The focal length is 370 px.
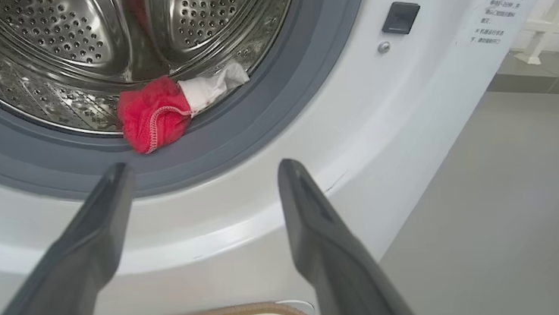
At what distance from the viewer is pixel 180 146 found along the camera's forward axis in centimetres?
32.2

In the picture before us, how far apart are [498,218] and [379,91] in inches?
30.36

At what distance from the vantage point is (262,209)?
361mm

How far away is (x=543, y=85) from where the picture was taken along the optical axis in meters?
1.546

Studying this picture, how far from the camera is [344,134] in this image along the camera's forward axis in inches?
13.21

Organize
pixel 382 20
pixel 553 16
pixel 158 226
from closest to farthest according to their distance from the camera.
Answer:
pixel 382 20 → pixel 158 226 → pixel 553 16

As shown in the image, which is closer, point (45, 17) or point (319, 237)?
point (319, 237)

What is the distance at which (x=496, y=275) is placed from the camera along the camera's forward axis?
794mm

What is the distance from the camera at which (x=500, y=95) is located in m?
1.500

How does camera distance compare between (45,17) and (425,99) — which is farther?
(45,17)

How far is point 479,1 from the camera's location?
0.892 ft

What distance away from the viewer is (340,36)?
0.885ft

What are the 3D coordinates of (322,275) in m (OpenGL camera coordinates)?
(0.008, -0.023, -0.076)

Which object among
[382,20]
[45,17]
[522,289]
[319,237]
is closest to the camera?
[319,237]

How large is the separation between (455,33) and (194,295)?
1.114 feet

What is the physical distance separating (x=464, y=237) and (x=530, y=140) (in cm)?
59.8

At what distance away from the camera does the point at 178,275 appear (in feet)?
1.188

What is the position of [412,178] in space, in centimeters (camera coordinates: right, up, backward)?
(12.4, -2.0, -37.9)

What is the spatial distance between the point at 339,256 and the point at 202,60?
58.0 centimetres

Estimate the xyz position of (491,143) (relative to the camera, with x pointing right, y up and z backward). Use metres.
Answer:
(0.628, 0.043, -1.230)

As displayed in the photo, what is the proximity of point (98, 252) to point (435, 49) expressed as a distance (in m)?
0.288

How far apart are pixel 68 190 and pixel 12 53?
0.381 meters
